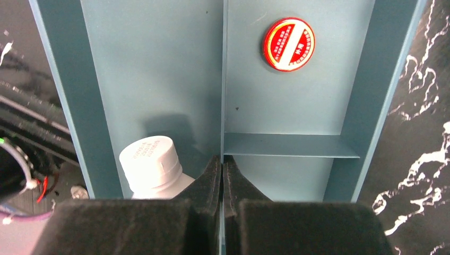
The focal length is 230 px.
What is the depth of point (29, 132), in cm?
21.8
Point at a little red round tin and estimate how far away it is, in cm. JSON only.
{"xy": [290, 40], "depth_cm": 11.5}
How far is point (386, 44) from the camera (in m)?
0.105
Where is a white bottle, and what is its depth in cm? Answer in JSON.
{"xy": [158, 180], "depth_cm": 11.7}
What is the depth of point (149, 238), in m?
0.030
